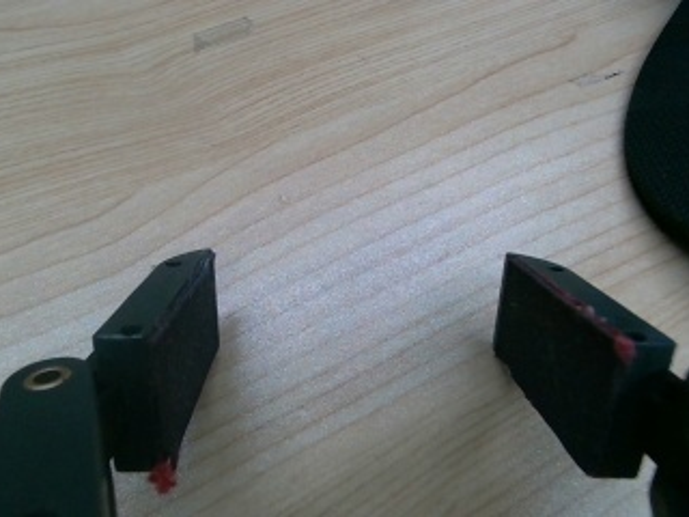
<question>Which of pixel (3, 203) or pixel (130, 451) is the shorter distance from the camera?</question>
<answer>pixel (130, 451)</answer>
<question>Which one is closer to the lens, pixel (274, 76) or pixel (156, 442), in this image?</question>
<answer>pixel (156, 442)</answer>
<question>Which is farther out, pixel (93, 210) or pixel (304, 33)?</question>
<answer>pixel (304, 33)</answer>
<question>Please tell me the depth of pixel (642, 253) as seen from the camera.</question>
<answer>125 mm</answer>
